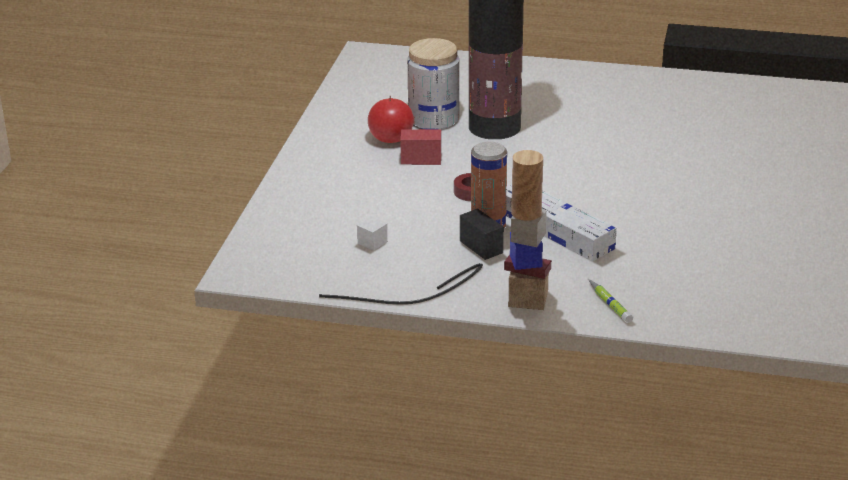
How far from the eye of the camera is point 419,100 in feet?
8.74

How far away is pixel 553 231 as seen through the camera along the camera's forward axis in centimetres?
238.2

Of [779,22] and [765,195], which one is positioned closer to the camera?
[765,195]

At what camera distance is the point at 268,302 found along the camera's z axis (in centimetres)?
227.5

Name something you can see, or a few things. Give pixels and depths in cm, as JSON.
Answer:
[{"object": "jar", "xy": [433, 83], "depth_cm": 264.0}, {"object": "block", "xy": [528, 230], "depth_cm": 217.5}]

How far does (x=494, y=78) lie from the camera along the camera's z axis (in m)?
2.60

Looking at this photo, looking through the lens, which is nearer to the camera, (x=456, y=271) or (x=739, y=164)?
(x=456, y=271)

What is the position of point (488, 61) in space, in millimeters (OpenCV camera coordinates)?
(104, -287, 2588)

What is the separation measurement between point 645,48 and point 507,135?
1783 millimetres

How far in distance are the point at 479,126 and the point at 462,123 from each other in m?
0.06

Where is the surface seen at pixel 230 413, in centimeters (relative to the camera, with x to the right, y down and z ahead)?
(-36.3, 32.5, 302.2)

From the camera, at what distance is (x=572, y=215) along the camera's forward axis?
2380mm

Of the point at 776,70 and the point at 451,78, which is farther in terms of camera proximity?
the point at 776,70

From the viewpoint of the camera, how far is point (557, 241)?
2383mm

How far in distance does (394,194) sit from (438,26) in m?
2.04

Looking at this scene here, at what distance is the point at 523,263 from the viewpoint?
2.20 meters

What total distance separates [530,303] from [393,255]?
24.0 cm

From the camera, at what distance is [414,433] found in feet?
9.73
